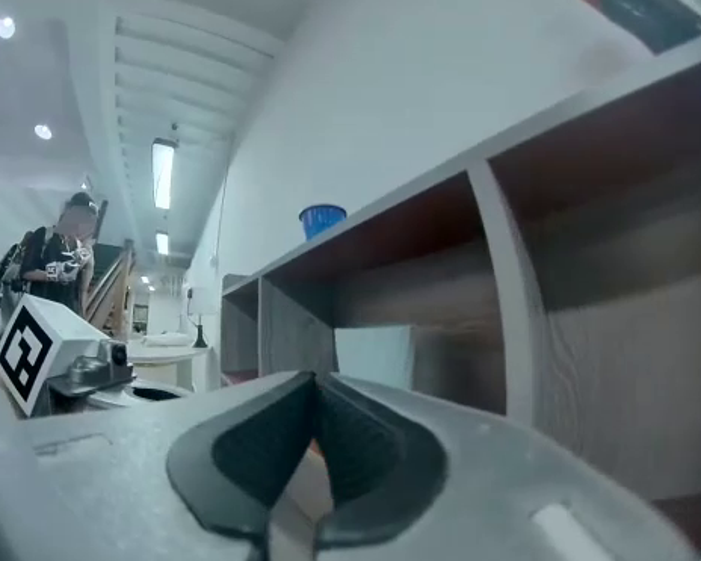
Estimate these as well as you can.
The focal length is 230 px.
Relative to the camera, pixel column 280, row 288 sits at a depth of 34.2 centimetres.
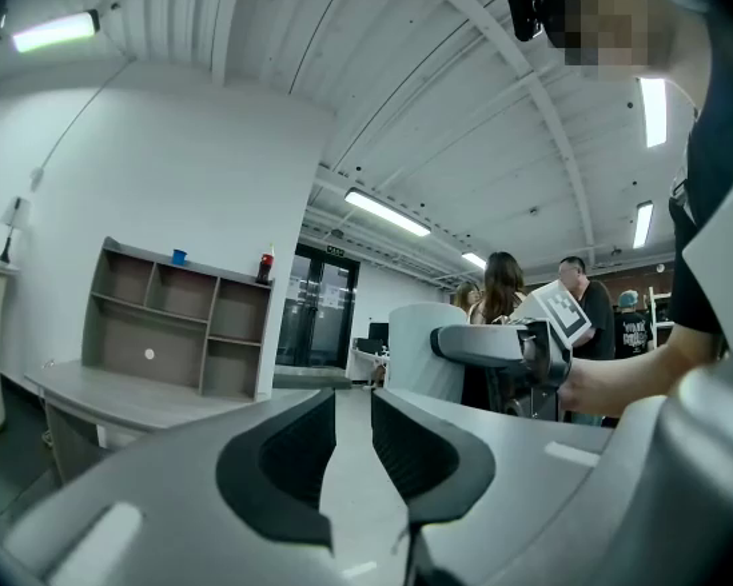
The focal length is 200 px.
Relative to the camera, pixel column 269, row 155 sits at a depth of 107.4 centimetres.
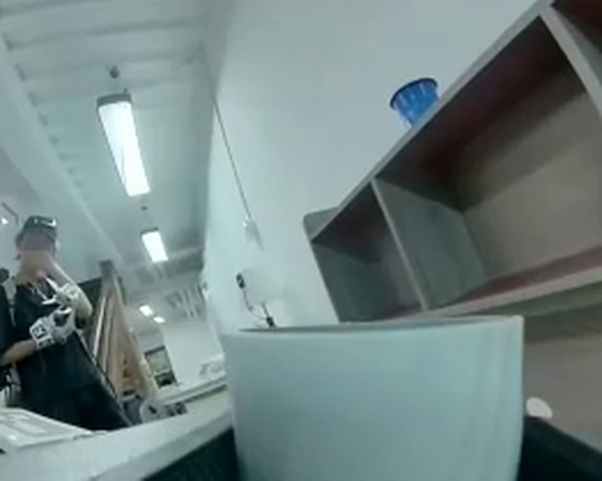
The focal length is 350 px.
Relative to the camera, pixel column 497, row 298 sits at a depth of 31.8 centimetres.
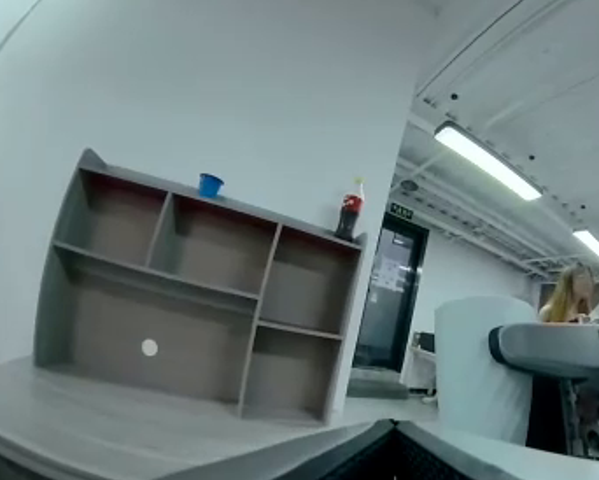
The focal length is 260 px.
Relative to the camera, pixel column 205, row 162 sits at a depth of 91.6 centimetres.
